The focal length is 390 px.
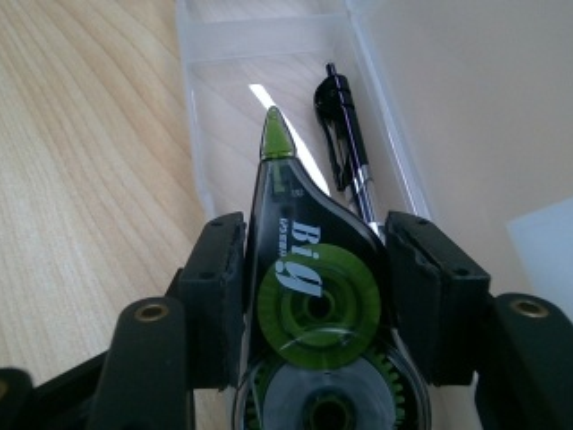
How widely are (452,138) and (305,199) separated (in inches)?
4.27

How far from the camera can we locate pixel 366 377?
8.2 cm

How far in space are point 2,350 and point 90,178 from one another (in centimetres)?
6.4

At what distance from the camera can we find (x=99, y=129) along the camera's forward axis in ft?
0.508

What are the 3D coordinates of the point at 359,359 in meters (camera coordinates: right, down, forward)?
(0.015, 0.031, 0.083)

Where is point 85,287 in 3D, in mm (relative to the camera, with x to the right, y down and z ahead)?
(-69, 25, 132)

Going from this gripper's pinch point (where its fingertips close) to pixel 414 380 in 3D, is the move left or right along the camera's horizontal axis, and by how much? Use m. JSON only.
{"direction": "right", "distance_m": 0.019}

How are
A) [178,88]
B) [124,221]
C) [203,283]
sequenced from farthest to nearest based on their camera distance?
[178,88] > [124,221] > [203,283]

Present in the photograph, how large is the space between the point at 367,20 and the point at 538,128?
9.3 centimetres

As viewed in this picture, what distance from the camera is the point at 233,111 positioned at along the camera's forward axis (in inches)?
6.44

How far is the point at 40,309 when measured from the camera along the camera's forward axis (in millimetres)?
128

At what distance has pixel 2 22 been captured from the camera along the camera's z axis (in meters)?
0.171

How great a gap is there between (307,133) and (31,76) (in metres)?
0.119

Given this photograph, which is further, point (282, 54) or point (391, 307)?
point (282, 54)

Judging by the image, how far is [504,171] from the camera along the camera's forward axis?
16.5cm

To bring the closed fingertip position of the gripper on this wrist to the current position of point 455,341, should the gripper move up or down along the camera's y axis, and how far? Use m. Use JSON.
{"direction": "down", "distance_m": 0.017}

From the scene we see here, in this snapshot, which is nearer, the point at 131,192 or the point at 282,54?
the point at 131,192

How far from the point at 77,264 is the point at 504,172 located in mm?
171

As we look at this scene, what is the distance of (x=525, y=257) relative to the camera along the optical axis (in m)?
0.151

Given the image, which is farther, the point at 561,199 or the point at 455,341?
the point at 561,199

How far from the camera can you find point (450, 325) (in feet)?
0.232

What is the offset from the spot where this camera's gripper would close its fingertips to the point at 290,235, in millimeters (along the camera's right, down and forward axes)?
(-7, -2, -25)

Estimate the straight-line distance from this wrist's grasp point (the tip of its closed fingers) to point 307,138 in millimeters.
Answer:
62

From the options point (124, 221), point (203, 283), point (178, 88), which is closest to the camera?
point (203, 283)

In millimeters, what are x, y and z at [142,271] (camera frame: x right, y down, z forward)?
(-51, 20, 136)

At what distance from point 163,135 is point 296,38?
3.06 inches

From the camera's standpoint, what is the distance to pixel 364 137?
0.165m
